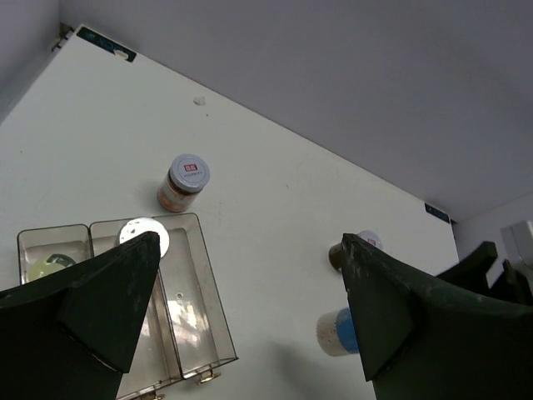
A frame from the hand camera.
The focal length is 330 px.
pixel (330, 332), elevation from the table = 15.1 cm
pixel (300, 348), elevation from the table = 0.0 cm
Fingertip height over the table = 39.1 cm
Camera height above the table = 51.6 cm
